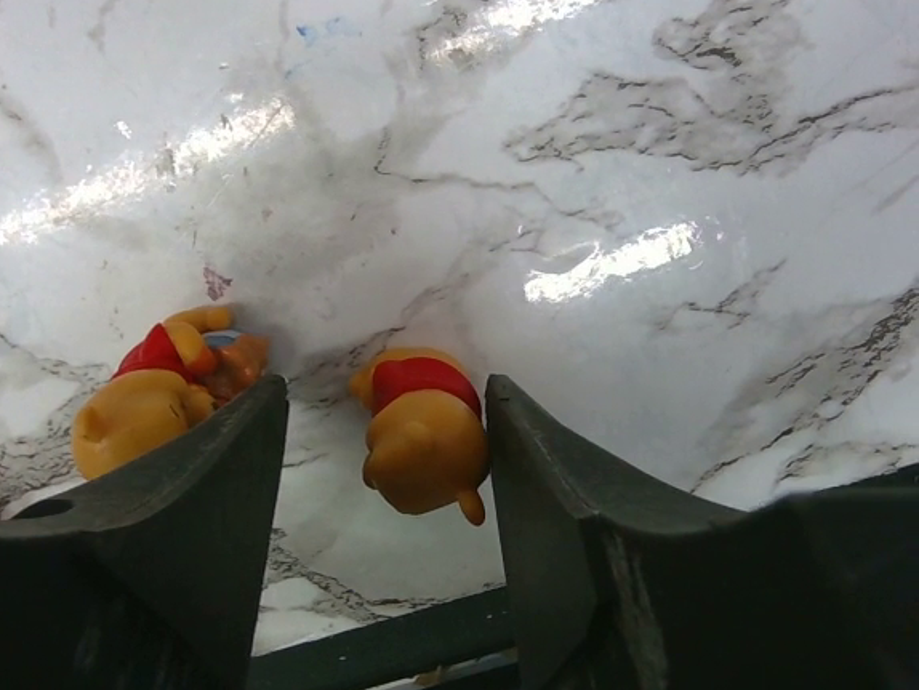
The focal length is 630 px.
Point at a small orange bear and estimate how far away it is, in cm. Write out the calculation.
Location: (426, 463)
Opposite edges: (367, 447), (482, 429)
Span in the image = √((482 − 367)² + (447 − 429)²) = 116 px
True span ≈ 2.4 cm
Distance from the camera = focal length × true span / span in the image = 630 × 2.4 / 116 = 13.0 cm
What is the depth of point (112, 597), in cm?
6.4
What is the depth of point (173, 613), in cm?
8.0
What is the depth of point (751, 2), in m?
0.14
